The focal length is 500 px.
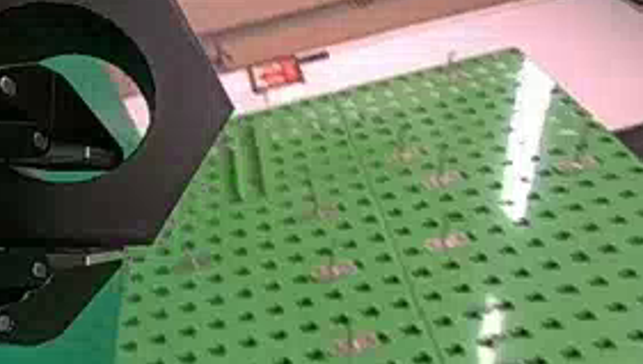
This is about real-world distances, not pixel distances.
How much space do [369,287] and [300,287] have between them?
0.116 meters

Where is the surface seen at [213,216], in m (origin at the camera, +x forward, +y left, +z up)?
(1.005, 0.219, -0.071)

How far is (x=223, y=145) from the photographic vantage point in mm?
1192

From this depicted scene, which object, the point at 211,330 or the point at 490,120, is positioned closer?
the point at 211,330

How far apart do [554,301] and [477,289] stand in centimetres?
11.4

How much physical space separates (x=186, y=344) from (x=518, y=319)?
0.516m

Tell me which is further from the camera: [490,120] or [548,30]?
[548,30]

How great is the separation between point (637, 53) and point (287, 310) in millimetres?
1164

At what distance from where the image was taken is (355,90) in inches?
50.02

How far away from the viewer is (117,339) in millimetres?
812

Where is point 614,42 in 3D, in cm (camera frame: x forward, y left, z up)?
(137.4, -81.1, 38.6)

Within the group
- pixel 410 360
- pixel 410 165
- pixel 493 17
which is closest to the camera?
pixel 410 360

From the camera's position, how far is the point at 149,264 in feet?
3.056

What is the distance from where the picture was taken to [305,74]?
160.2 cm

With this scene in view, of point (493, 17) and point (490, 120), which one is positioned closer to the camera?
point (490, 120)

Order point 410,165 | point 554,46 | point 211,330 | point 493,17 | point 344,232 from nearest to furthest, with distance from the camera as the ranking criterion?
point 211,330, point 344,232, point 410,165, point 554,46, point 493,17

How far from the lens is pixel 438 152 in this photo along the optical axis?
103.6 centimetres

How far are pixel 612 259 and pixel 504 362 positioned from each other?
0.855ft

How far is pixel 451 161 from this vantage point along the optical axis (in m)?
1.008

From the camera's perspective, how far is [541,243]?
2.705ft

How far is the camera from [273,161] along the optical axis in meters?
1.109

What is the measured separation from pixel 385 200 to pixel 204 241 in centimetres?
35.8

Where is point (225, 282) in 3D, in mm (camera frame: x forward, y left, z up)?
(867, 170, -179)
